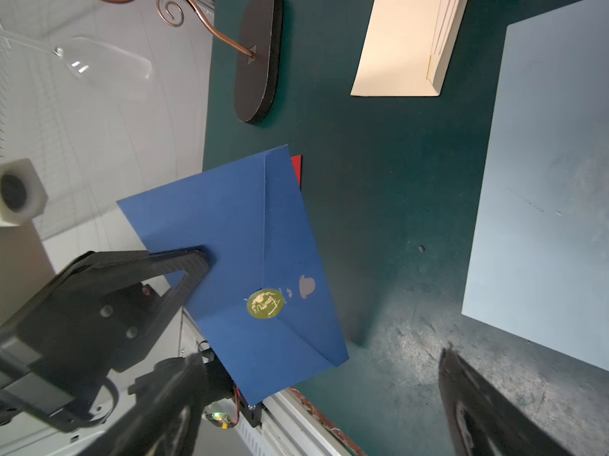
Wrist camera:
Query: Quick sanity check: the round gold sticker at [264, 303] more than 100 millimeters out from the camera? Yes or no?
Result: yes
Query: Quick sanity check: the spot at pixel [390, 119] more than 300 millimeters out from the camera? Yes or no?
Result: no
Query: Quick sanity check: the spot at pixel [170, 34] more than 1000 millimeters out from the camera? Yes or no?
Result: no
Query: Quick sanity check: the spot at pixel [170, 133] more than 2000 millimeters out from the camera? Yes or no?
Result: no
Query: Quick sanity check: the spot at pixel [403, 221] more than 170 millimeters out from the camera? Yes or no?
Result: yes
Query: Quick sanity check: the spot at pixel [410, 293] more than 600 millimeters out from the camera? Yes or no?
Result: no
